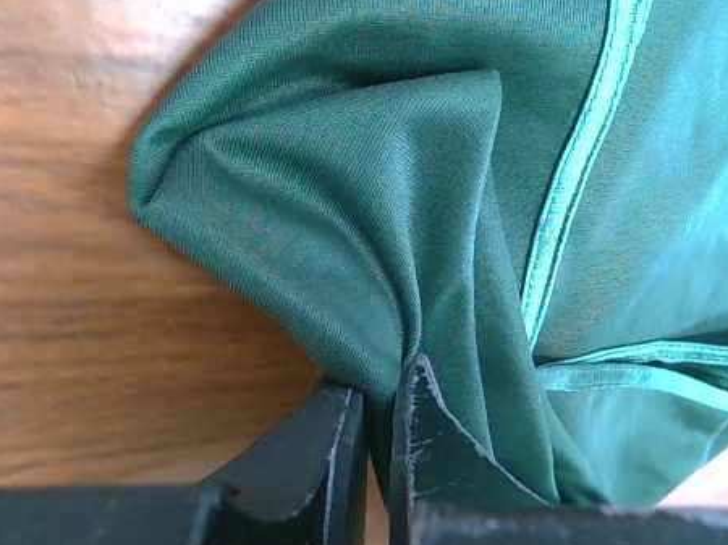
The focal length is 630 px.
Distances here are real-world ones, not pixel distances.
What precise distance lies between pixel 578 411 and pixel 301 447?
0.15m

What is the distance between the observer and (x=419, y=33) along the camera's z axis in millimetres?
120

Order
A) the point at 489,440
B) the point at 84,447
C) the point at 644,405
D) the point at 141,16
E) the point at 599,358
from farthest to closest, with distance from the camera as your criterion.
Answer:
1. the point at 644,405
2. the point at 599,358
3. the point at 489,440
4. the point at 84,447
5. the point at 141,16

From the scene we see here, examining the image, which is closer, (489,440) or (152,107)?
(152,107)

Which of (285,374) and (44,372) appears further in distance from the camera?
(285,374)

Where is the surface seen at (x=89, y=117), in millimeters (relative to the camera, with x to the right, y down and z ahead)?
(-43, -25, 104)

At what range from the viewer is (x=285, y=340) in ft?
0.46

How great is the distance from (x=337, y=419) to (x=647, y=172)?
12.6 cm

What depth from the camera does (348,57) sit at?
0.385 ft

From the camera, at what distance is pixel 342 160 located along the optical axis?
119 millimetres

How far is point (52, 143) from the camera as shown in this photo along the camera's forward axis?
4.05 inches

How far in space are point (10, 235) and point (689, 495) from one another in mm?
312

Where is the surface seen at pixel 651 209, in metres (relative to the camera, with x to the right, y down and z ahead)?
(0.087, -0.019, 0.183)

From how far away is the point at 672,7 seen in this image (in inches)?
5.96

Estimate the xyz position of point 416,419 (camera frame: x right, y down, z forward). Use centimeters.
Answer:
(0.8, 2.3, 9.8)

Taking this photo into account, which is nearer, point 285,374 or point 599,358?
point 285,374

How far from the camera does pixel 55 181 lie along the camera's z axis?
106 millimetres

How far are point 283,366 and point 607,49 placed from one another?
106mm

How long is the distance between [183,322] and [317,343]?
2.8cm

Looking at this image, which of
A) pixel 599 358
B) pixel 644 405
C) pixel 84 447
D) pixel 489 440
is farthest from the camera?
pixel 644 405

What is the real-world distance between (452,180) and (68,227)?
7.2 cm

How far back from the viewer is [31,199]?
0.10 m

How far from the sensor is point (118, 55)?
0.10 m
